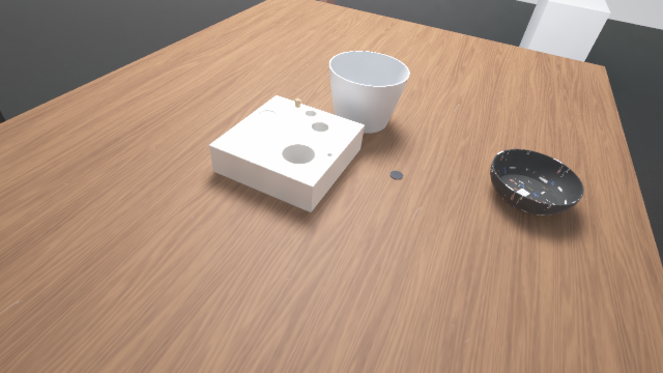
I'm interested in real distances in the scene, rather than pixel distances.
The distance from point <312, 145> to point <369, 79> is 27.8 cm.
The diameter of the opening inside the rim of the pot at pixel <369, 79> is 15.3 cm.
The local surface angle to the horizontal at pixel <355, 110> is 79 deg.
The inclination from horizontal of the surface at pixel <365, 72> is 79 deg.
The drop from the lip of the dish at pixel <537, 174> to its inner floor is 4.3 cm.
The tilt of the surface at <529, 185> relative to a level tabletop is 0 deg.
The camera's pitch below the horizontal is 41 deg.
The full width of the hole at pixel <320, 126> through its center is 3.2 cm.
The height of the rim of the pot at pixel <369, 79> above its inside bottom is 10.6 cm.
